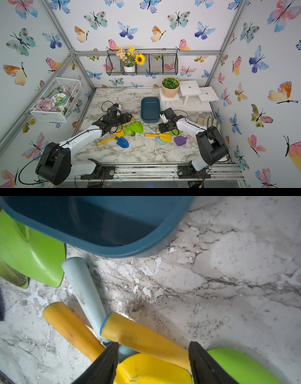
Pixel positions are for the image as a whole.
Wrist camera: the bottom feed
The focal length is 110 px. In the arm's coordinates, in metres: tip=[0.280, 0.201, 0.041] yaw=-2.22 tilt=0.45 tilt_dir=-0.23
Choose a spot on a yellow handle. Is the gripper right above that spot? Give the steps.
Yellow handle: at (143, 341)
Where the gripper would land: (154, 341)
Offset right in the picture ~ -0.010 m
Offset up in the picture ~ 0.001 m
Picture right, in the arm's axes = (cos(yaw), sin(yaw)) = (cos(-2.22), sin(-2.22)) = (-0.605, -0.797)
Picture up, in the arm's axes = (-sin(yaw), cos(yaw)) = (0.797, -0.605)
Move = offset right * picture right + offset up * picture up = -0.010 * (-0.605, -0.797) + 0.001 * (0.797, -0.605) = (0.007, 0.007) m
Goal = tip + move = (0.280, 0.201) + (0.007, 0.007) = (0.287, 0.208) m
Distance to move = sqrt(0.007**2 + 0.007**2) = 0.010 m
Lined up (within 0.02 m)? 0.010 < 0.02, so yes
